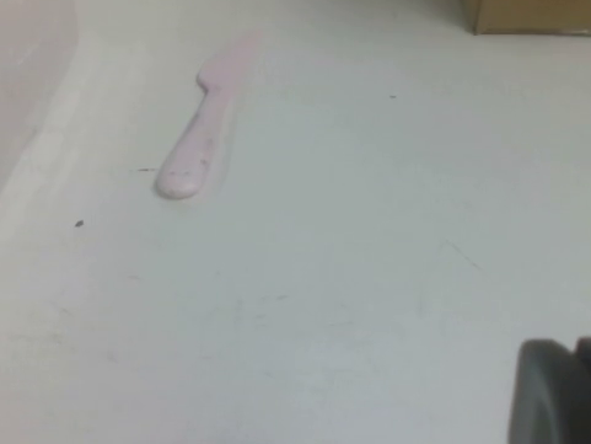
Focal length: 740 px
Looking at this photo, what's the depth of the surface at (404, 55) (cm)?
44.0 centimeters

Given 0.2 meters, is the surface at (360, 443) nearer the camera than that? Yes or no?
No

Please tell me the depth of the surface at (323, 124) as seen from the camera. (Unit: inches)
15.2 inches

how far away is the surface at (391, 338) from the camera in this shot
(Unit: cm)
27.7 centimeters

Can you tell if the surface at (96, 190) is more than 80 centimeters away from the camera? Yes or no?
No

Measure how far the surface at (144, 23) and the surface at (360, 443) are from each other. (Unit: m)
0.326 meters

